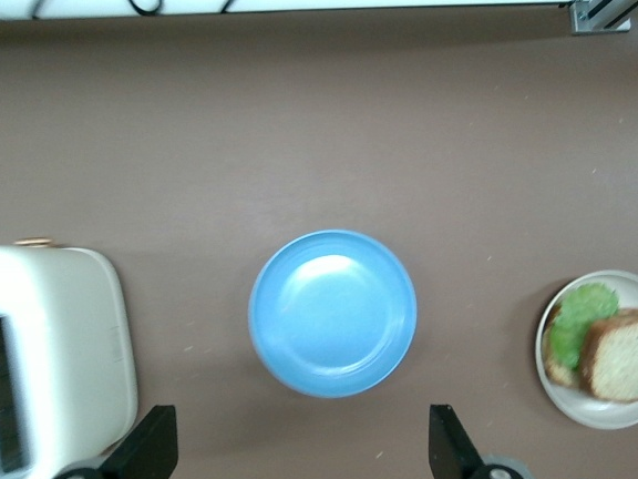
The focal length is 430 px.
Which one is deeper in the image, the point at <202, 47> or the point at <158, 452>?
The point at <202, 47>.

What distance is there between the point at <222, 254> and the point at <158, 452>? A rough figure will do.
Best guess: 40 centimeters.

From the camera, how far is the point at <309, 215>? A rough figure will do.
Somewhere near 54 centimeters.

